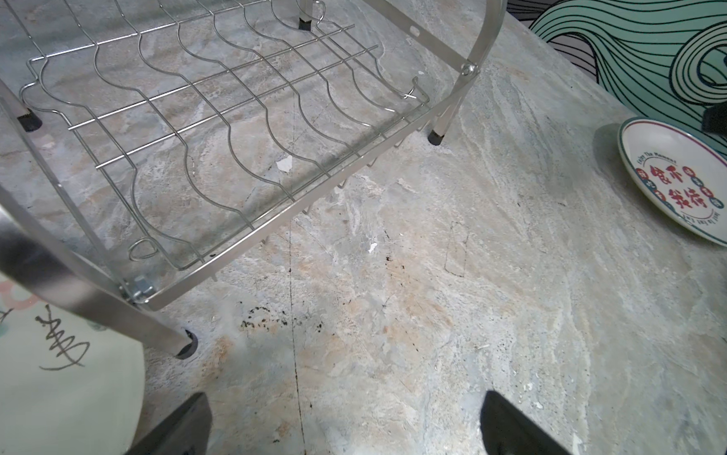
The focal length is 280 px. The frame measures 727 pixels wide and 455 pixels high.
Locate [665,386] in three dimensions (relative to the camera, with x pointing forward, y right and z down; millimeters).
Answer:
(252, 259, 128)

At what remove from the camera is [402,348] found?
210mm

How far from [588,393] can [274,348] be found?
0.820 feet

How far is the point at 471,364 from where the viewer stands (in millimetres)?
218

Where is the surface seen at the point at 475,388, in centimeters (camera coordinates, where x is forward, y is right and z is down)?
(20.9, 8.3, 11.2)

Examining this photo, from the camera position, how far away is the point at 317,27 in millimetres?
393

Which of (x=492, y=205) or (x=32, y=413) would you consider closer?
(x=32, y=413)

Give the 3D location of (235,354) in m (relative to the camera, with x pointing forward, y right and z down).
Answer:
(0.178, -0.086, 0.080)

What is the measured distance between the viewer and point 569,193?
35.1 centimetres

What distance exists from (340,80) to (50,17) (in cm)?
30.8

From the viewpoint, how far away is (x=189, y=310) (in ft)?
0.605

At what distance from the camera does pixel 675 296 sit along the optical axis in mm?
310

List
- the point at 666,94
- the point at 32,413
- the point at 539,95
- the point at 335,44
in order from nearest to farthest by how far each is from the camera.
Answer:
the point at 32,413 < the point at 335,44 < the point at 539,95 < the point at 666,94

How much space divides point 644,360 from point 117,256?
1.446 ft

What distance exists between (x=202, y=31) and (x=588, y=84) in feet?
1.928

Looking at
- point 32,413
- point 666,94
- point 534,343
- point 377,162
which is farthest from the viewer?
point 666,94

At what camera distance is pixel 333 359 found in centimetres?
19.3

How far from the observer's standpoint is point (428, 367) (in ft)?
0.682

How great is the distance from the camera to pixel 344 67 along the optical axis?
363 millimetres

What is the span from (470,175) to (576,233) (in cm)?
12.6

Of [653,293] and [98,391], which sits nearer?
[98,391]

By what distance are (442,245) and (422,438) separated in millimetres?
146

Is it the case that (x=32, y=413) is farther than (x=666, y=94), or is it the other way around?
(x=666, y=94)
